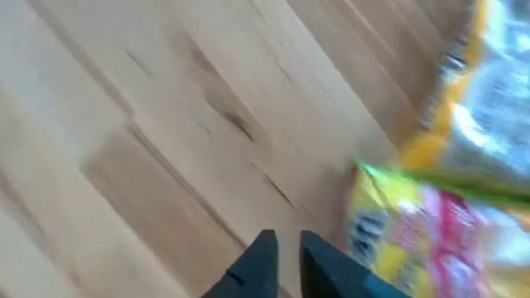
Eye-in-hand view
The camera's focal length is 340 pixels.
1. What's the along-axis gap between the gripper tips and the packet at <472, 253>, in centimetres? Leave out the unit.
2
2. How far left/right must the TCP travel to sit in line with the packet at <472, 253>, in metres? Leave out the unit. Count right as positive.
0.08
